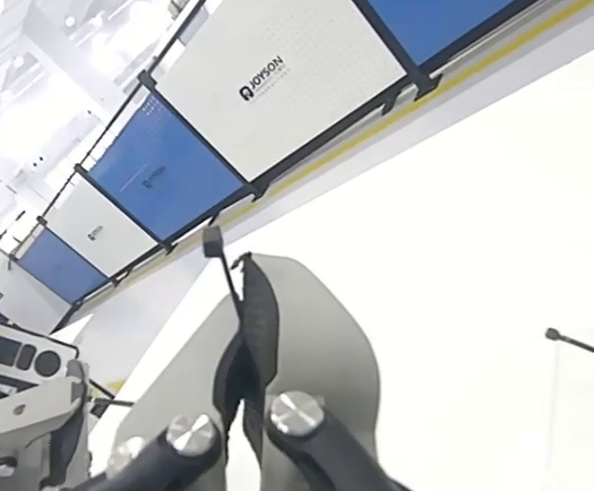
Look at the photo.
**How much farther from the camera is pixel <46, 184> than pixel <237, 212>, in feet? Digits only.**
11.1

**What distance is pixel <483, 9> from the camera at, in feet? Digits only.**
7.7

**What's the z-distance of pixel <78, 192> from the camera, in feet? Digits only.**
13.1

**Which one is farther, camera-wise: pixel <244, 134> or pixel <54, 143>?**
pixel <54, 143>

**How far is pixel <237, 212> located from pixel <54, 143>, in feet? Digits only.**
15.4

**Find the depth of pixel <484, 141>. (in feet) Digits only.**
1.7

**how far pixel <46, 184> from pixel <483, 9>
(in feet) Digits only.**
20.2

